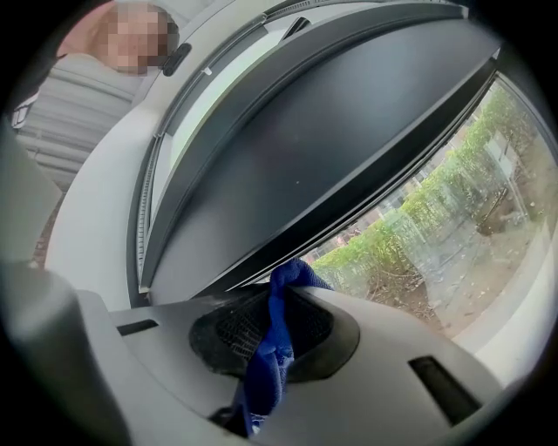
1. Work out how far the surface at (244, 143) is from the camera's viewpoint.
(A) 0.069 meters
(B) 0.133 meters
(A) 0.069 meters
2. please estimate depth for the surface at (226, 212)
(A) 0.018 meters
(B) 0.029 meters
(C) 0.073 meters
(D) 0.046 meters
(C) 0.073 meters
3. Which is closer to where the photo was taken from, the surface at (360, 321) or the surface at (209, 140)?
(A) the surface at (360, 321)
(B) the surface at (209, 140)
(A) the surface at (360, 321)
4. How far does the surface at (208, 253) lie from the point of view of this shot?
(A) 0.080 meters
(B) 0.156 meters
(A) 0.080 meters
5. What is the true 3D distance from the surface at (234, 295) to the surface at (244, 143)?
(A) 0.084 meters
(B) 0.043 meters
(A) 0.084 meters
